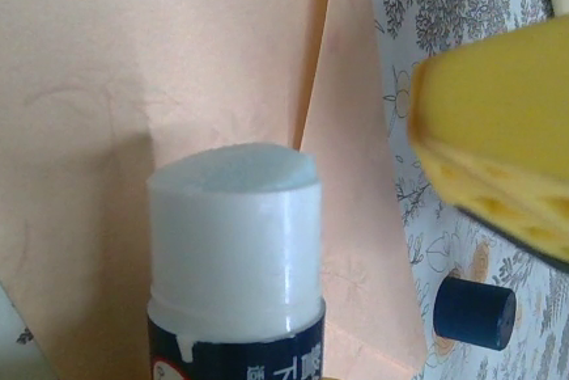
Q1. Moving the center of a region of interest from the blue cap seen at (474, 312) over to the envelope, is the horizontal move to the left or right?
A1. Left

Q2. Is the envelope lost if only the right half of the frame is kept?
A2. Yes

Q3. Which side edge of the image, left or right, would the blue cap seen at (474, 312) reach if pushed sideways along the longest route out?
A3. Left

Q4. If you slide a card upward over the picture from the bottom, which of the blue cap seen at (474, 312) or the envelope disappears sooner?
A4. The blue cap

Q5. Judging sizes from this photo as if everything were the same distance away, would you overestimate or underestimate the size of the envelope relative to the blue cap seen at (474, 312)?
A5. Overestimate

